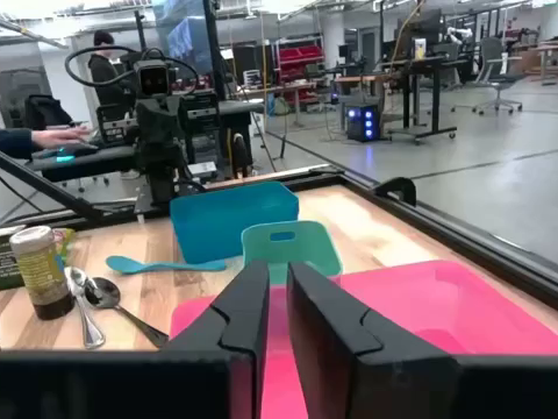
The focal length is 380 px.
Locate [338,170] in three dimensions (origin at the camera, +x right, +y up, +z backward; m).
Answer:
(0.129, 0.085, -0.852)

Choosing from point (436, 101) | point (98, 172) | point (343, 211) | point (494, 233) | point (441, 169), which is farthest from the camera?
point (436, 101)

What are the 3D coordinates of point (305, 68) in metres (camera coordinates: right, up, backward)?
(0.304, 1.707, -4.644)

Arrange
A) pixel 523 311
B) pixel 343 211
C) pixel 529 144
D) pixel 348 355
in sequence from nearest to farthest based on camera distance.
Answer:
pixel 348 355, pixel 523 311, pixel 343 211, pixel 529 144

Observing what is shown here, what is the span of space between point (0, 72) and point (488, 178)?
4.842 m

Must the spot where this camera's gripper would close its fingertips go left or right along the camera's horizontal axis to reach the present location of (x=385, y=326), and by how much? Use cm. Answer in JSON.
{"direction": "right", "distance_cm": 1.9}

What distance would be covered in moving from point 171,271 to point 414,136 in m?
4.384

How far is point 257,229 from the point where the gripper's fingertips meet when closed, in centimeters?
37.7

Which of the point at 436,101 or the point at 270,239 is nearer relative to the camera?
the point at 270,239

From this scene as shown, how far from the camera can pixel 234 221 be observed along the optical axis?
0.526 meters

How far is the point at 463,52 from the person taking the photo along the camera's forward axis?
15.419 feet

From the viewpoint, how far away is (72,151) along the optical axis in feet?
3.694

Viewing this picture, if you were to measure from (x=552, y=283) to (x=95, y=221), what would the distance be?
698 mm

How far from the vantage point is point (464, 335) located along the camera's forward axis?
0.342 m

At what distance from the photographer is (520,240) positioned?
7.832 ft

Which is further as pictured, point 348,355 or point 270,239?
point 270,239

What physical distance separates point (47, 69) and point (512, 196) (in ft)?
14.813

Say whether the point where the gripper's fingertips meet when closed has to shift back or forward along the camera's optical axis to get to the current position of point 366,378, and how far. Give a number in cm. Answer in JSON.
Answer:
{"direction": "back", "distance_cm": 5.4}

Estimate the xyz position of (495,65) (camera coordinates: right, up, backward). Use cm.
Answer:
(264.9, 176.6, -492.3)

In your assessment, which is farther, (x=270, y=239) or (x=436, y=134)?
(x=436, y=134)

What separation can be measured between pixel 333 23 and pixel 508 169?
101.03 inches

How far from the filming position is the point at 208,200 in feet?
2.074

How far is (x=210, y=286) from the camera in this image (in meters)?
0.473

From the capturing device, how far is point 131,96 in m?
0.620

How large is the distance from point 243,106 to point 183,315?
102.3cm

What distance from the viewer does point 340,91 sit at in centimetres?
483.7

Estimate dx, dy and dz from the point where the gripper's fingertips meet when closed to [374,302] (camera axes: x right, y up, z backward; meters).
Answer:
(0.085, -0.064, -0.240)
